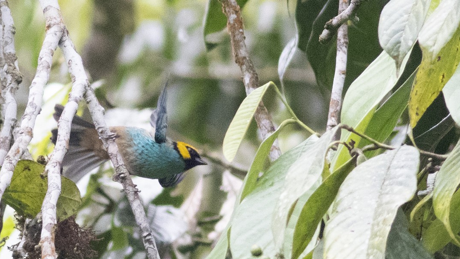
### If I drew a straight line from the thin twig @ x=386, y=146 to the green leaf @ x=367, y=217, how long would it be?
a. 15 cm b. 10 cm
b

